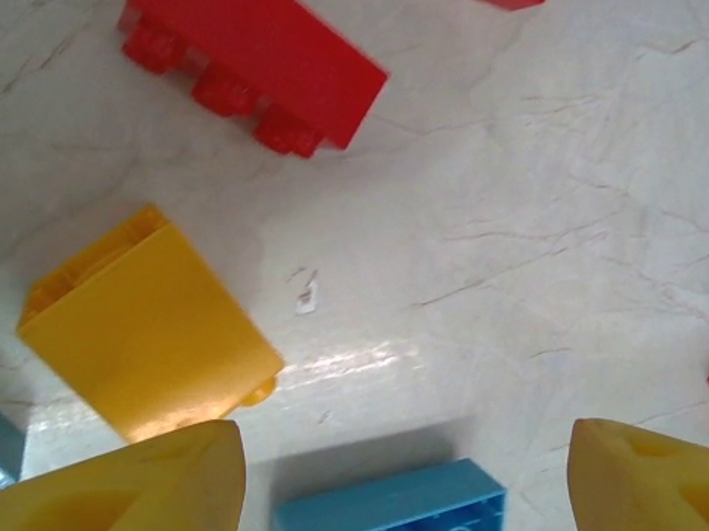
Operator: Is it wrong to say that the yellow brick at x=145, y=340 sits left of the blue brick at x=386, y=528 from the camera's point of view?
Robot: no
Operator: Does the yellow brick at x=145, y=340 fall inside the left half of the frame?
Robot: yes
